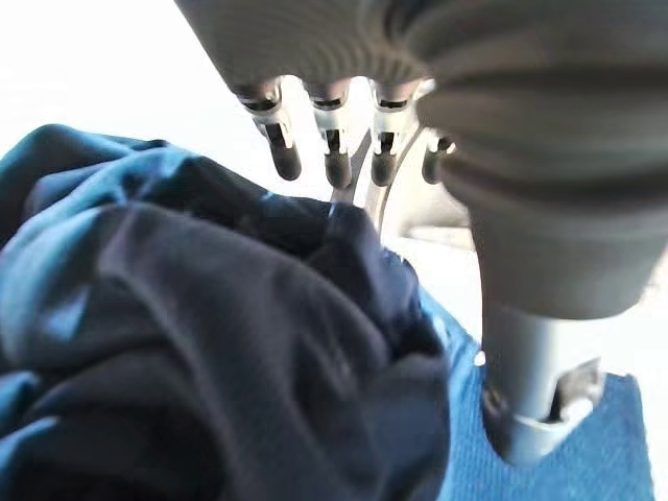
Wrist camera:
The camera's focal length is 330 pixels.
Prompt: Depth reading at the spot at pixel column 472, row 223 in cm? Answer in JSON.
Response: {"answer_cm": 6.7}

Prompt: Is the spot at pixel column 78, row 443 at a shallower depth than the spot at pixel column 463, row 101? Answer in JSON.
Response: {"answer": false}

Prompt: the spot at pixel column 276, row 456 further than 5 centimeters from cam
Answer in JSON.
Response: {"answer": true}

Prompt: what is distance of the spot at pixel column 265, row 32 to the camera
Measure in cm. Answer in JSON.
Response: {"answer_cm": 7.0}

Prompt: what is distance between the spot at pixel column 463, row 101 and the spot at pixel column 558, row 318
Measure in cm. Answer in JSON.
Response: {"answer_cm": 4.5}

Prompt: The spot at pixel column 558, row 318: less than 3.1 centimeters from camera? Answer in JSON.
Response: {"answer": false}

Prompt: Give the depth of the spot at pixel column 501, row 309 relative to the camera. Measure in cm. Answer in JSON.
Response: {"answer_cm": 7.1}

